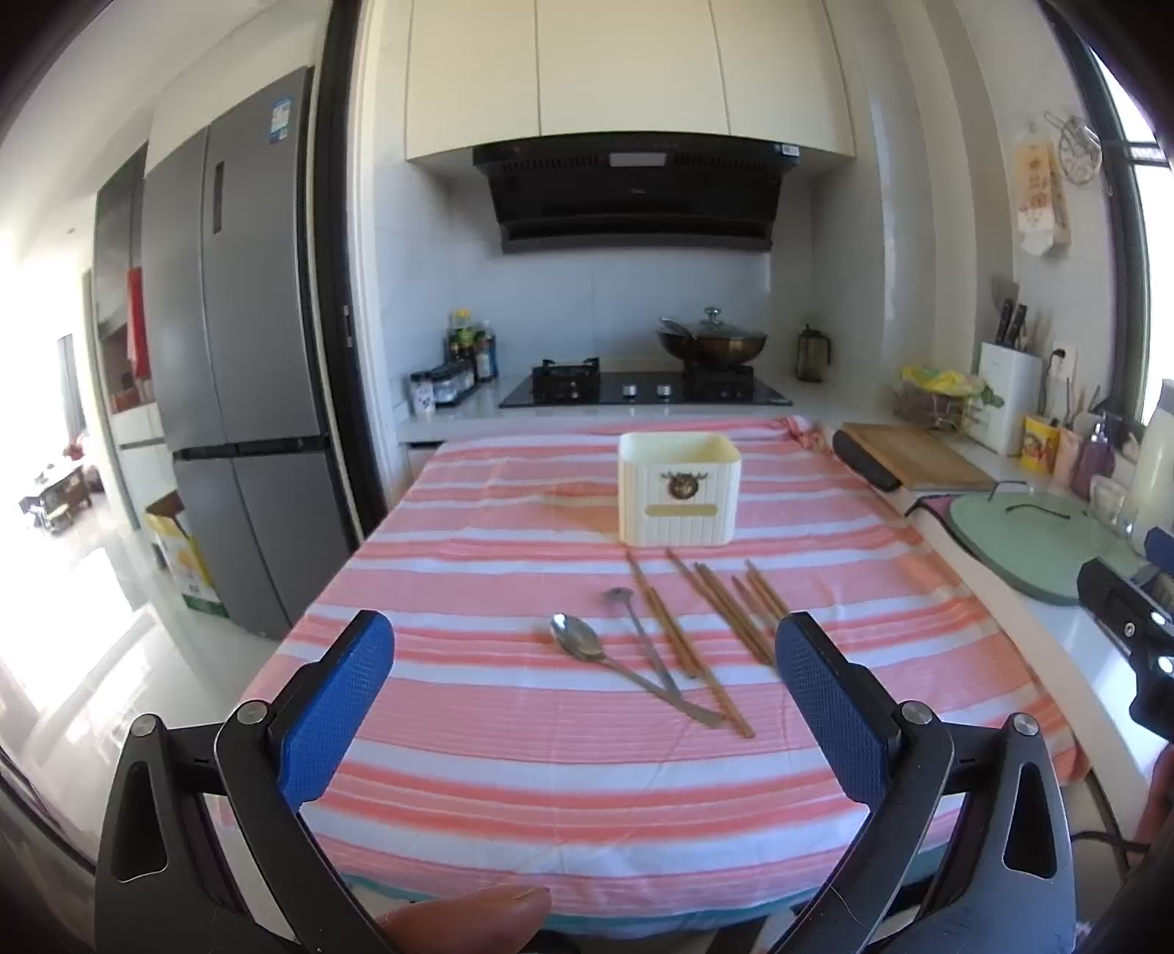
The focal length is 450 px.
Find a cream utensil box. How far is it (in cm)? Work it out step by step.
Location: (679, 478)
Edge pixels: (619, 489), (737, 489)
Span in pixels = 737 - 619 = 118 px
Physical span ≈ 15.5 cm
Distance = focal length · physical span / span in pixels = 450 · 15.5 / 118 = 59.1 cm
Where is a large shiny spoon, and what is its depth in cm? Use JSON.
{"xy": [577, 637], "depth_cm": 44.9}
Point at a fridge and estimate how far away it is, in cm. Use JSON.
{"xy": [230, 332], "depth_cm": 91.6}
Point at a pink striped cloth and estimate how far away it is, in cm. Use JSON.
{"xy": [499, 759], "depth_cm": 31.6}
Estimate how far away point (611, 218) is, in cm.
122.3
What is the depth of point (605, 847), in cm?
24.0
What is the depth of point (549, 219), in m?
1.226
